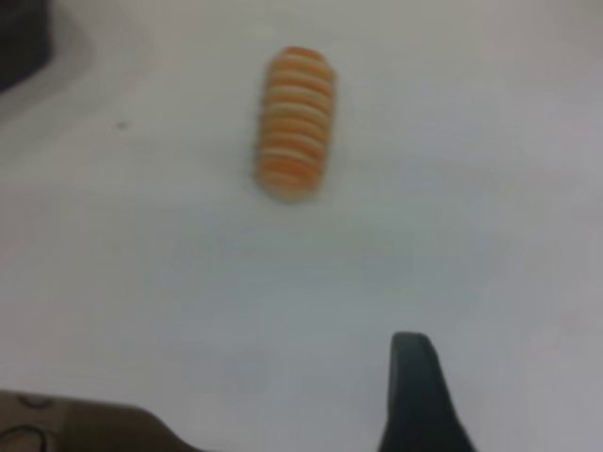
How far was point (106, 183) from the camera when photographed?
49.4 centimetres

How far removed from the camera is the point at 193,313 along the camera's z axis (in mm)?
442

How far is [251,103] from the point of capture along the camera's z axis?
527mm

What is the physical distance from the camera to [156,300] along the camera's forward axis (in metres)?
0.448

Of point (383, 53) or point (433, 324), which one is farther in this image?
point (383, 53)

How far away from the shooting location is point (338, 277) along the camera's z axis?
0.452m

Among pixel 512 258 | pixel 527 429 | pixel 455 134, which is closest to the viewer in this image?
pixel 527 429

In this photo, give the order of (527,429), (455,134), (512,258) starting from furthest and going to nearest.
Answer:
(455,134) > (512,258) > (527,429)

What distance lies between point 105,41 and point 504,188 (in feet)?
1.306

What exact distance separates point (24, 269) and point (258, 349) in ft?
0.660

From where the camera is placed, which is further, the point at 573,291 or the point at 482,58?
the point at 482,58

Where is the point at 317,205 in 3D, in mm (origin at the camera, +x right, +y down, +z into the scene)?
(18, -21, 480)

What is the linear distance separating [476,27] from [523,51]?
5.0 centimetres

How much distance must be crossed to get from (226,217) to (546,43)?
0.346 meters

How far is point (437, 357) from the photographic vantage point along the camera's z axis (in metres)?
0.423

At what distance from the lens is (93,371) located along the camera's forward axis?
0.425 m

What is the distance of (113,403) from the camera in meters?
0.415

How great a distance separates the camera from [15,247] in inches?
18.55

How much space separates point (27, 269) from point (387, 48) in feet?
1.233

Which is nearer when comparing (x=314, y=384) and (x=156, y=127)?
(x=314, y=384)

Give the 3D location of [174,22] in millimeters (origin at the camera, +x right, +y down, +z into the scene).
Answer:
(-120, -207, 571)

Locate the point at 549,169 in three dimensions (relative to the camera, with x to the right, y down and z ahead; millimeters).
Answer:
(214, -51, 488)

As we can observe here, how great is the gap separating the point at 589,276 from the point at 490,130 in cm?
14.9
